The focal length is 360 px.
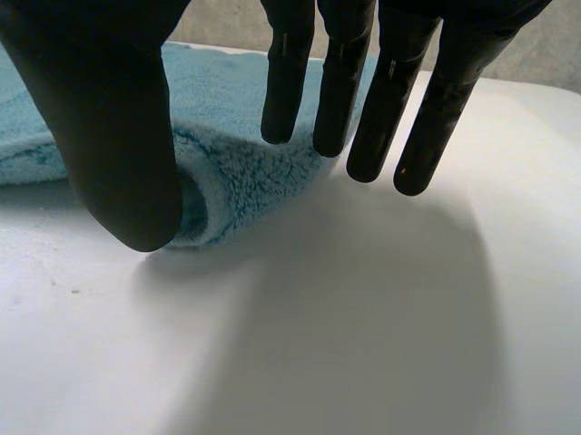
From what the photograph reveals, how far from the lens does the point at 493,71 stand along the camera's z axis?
1.845 feet

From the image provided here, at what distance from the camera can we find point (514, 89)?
0.508m

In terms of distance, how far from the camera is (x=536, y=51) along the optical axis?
0.534m

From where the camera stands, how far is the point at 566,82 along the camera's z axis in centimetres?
54.4

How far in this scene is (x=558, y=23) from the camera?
51.2 centimetres
